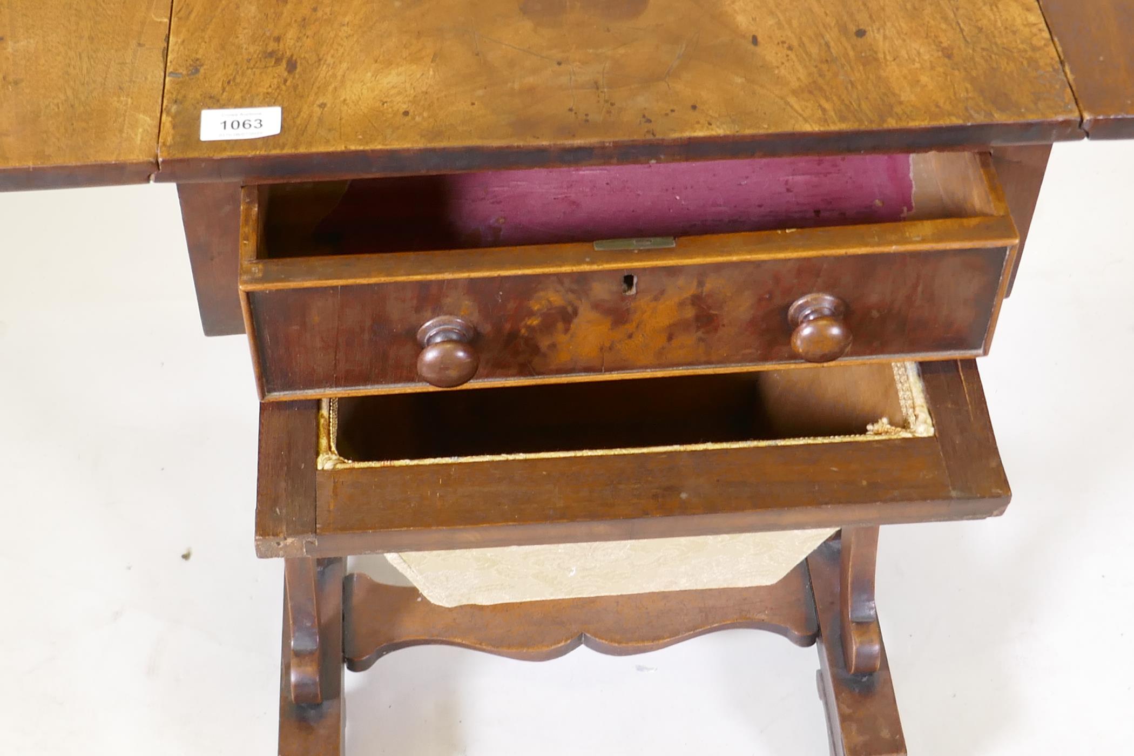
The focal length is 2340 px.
How far does the camera sit from the round wooden drawer knob at (447, 351)?
1. 0.3 m
2. 0.2 m
3. 0.6 m
4. 1.2 m
4. 1.2 m

Could you figure out which of the open drawer at (620, 272) and the cream fabric basket is farther away?
1. the cream fabric basket
2. the open drawer
1. the cream fabric basket

What's the end-to-end length of the open drawer at (620, 272)?
1. 0.7 m
2. 0.4 m
2. 0.4 m

